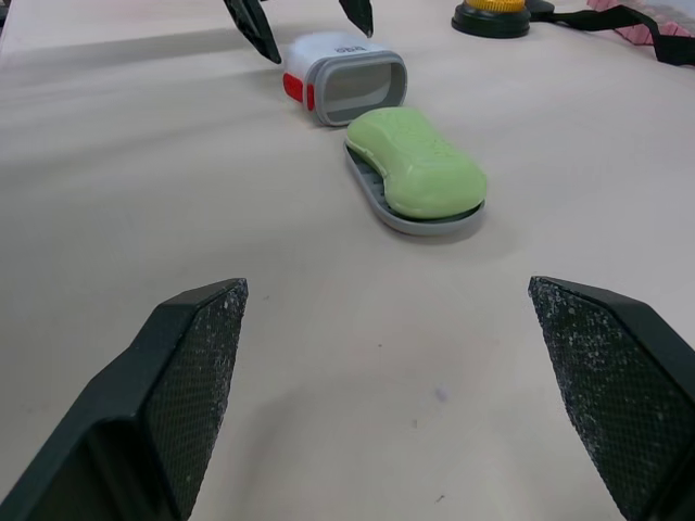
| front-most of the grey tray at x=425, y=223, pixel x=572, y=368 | pixel x=572, y=368 |
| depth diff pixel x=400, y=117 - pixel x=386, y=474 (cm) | 10.8 |
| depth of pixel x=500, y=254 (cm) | 18.5 |
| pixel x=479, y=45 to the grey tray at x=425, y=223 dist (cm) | 31.1 |
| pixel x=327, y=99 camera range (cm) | 25.9 |
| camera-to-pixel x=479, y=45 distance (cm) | 41.2 |
